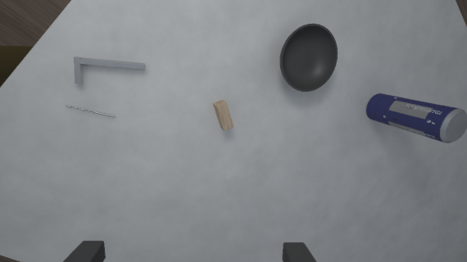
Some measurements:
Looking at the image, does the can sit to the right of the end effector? yes
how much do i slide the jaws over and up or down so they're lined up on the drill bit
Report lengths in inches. 6.1 inches left, then 0.7 inches up
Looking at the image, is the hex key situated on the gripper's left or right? left
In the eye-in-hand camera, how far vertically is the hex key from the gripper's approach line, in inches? 3.2 inches up
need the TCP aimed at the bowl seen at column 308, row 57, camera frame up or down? up
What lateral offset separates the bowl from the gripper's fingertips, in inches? 6.2 inches right
